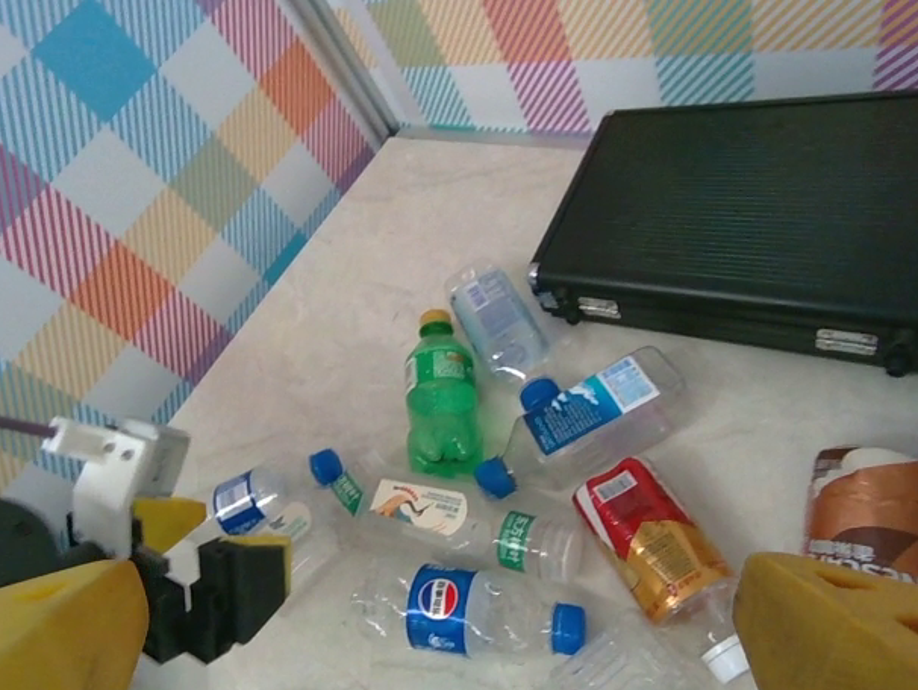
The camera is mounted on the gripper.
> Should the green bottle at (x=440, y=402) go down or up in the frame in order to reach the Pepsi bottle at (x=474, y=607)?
down
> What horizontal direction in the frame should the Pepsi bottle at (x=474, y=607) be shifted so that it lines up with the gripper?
left
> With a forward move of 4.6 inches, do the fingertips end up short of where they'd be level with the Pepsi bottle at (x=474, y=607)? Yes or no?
yes
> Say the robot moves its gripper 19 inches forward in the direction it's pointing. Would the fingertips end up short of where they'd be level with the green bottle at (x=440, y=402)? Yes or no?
no
